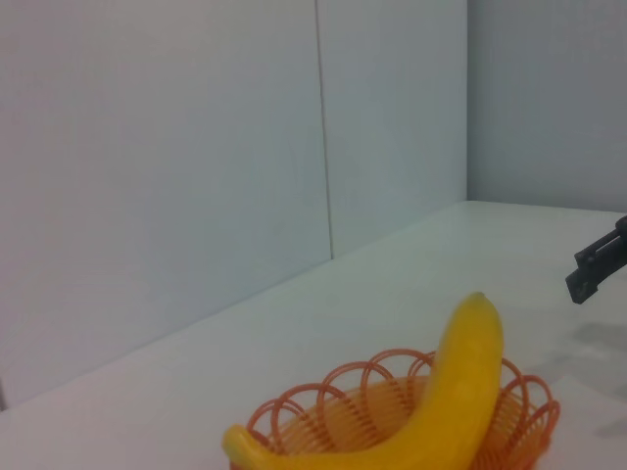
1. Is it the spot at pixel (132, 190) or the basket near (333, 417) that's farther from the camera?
the spot at pixel (132, 190)
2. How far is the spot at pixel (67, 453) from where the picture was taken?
380mm
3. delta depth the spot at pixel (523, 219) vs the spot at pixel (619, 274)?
231mm
